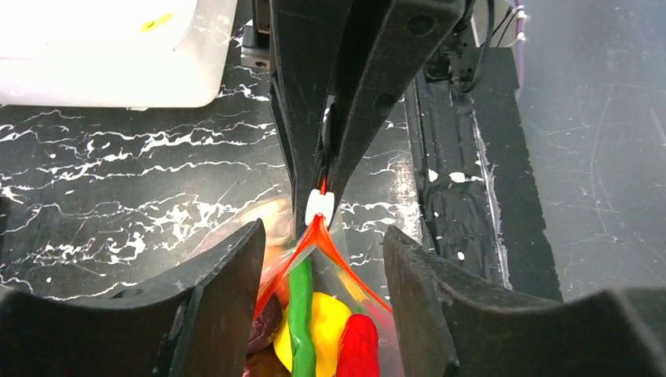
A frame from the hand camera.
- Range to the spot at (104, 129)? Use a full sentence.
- Seen from the camera, the spot at (104, 129) lies at a depth of 0.427 m.
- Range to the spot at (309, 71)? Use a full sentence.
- Seen from the camera, the spot at (309, 71) lies at a depth of 0.112 m.
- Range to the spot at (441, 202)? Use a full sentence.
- Seen from the camera, the spot at (441, 202) lies at a depth of 0.378 m.
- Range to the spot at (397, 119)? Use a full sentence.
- Seen from the camera, the spot at (397, 119) lies at a depth of 0.412 m.
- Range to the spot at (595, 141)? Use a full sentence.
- Seen from the camera, the spot at (595, 141) lies at a depth of 0.393 m.
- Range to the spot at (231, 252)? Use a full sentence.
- Seen from the camera, the spot at (231, 252) lies at a depth of 0.111 m.
